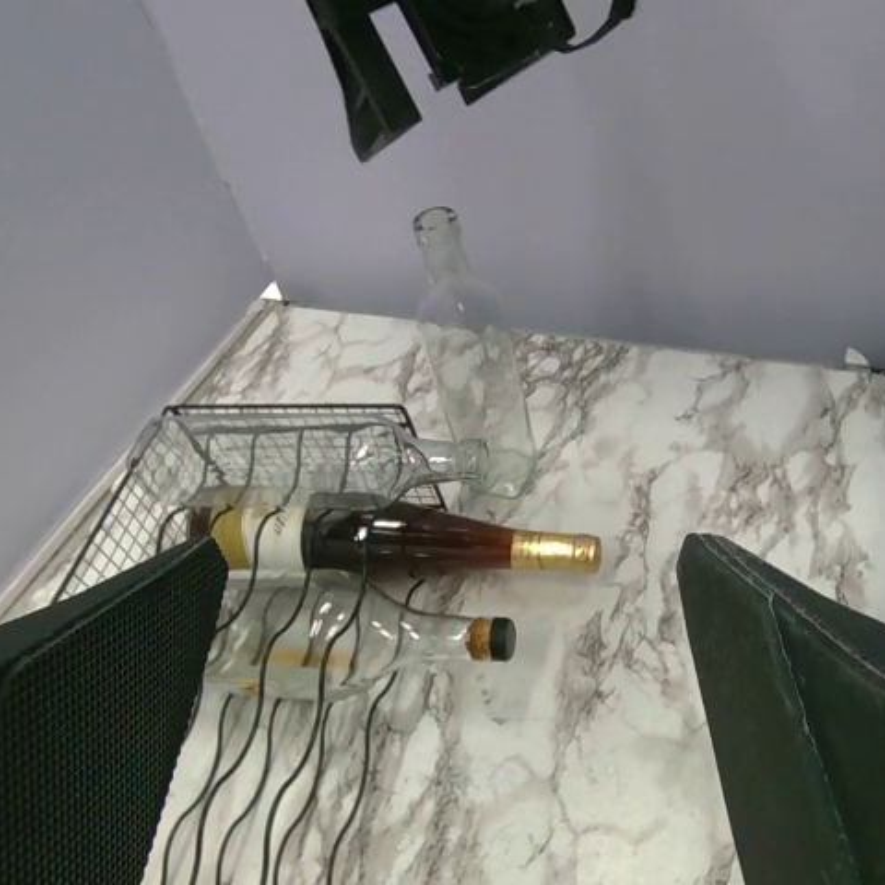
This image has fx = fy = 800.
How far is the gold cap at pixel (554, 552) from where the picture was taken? About 57.6 centimeters.
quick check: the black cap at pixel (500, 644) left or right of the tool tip Right, no doubt.
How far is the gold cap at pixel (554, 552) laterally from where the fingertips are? Should be 5.6 centimeters right.
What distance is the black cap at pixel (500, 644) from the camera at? I'd estimate 51.6 centimeters.
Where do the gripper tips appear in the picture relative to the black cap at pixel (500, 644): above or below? In the picture, the gripper tips are above the black cap at pixel (500, 644).
